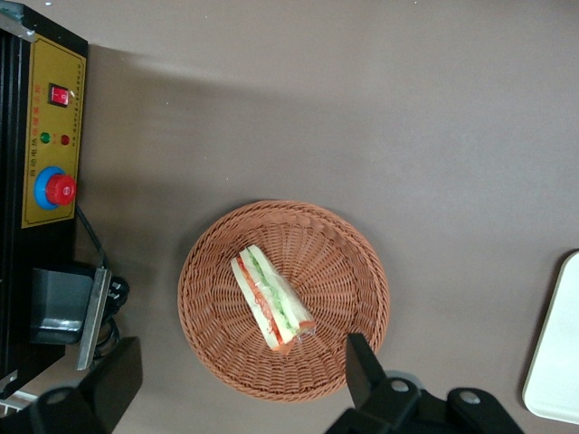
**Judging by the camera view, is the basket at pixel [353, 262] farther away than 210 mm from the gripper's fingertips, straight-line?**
Yes.

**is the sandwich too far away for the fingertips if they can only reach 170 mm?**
Yes.

